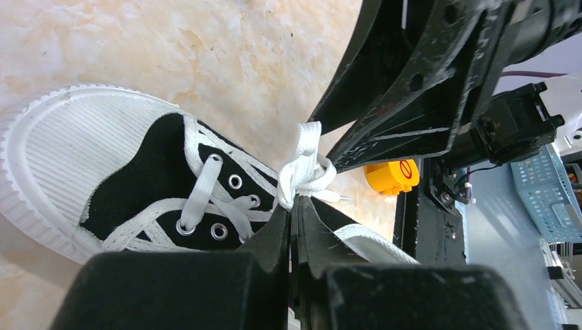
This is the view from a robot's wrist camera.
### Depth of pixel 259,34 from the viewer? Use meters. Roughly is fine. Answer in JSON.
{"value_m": 0.29}

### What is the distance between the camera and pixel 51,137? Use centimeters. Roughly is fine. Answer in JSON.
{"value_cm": 12}

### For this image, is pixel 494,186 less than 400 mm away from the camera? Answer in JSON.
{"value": false}

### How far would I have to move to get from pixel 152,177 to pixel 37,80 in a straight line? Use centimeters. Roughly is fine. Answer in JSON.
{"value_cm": 9}

